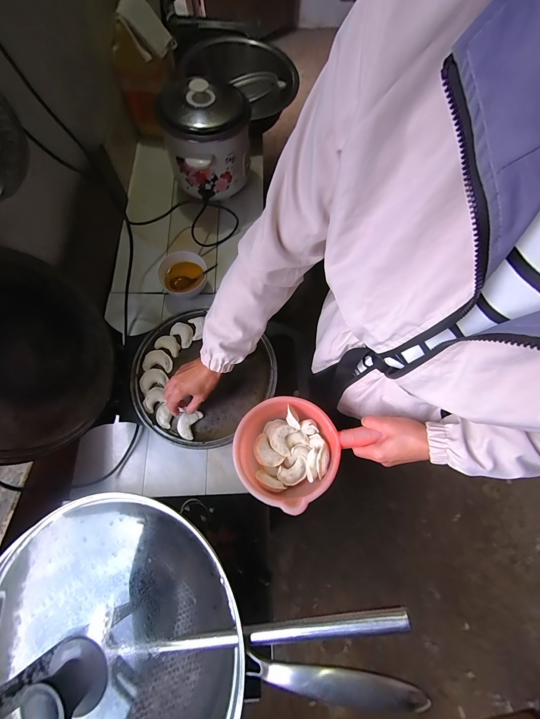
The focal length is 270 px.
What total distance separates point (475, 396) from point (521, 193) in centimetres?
16.4

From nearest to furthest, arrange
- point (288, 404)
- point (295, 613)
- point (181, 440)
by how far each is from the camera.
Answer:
point (288, 404) < point (181, 440) < point (295, 613)

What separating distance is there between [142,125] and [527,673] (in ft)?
8.169

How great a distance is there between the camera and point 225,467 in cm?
62.5

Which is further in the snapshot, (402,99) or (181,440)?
(181,440)

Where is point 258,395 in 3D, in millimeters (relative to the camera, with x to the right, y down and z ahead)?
(-27, 84, 633)

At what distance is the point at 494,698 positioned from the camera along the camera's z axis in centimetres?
102.6

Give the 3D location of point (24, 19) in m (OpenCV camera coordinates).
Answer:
(-0.518, -0.717, 0.571)

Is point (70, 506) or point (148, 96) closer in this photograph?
point (70, 506)

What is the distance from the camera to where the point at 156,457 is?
2.074ft

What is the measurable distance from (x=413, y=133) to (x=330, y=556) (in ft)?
4.622

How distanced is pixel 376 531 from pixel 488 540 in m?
0.487

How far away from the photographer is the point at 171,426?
59.8cm

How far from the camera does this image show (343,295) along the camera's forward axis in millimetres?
323

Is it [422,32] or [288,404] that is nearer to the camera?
[422,32]

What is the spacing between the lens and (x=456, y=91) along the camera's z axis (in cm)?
16.0

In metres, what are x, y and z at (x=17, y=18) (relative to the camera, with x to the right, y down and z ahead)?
(-0.511, -0.689, 0.546)

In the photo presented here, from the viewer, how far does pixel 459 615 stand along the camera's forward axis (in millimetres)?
1125

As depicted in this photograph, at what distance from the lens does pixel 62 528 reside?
0.365m

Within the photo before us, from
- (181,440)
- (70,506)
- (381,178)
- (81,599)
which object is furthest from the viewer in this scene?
(181,440)

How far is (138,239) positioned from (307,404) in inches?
24.76

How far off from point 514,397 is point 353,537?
122.7 centimetres

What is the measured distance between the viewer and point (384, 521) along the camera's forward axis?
1.210 meters
